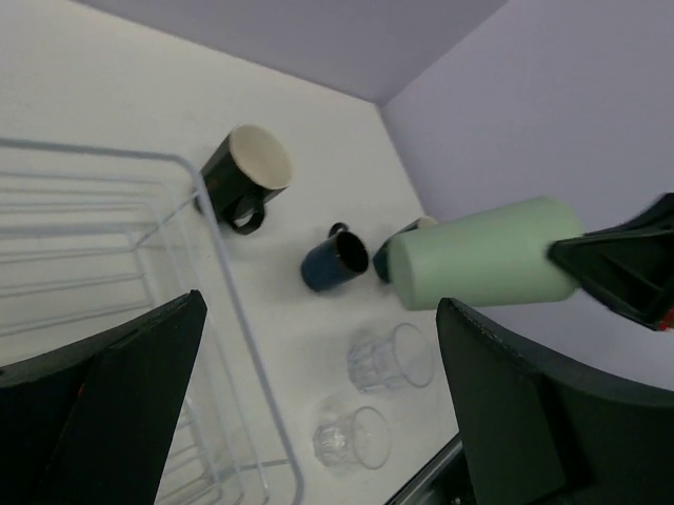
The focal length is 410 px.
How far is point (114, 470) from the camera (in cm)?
9.1
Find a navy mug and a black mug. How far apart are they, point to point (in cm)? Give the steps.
Navy mug: at (338, 260), depth ≈ 51.6 cm
Black mug: at (249, 168), depth ≈ 44.3 cm
Gap in the image plane ≈ 13.9 cm
Depth gap = 51.6 - 44.3 = 7.3 cm
Total distance = √(gap in the image plane² + depth gap²) = √(13.9² + 7.3²) = 15.7 cm
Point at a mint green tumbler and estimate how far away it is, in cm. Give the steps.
Location: (482, 258)
Opposite edges: (389, 262), (547, 249)
Apparent size = √((547 - 389)² + (262 - 249)²) = 159 px
Real size ≈ 11.7 cm
Distance from the camera = focal length × real size / apparent size = 410 × 11.7 / 159 = 30.2 cm
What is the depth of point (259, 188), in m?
0.430
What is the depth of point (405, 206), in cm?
87.0
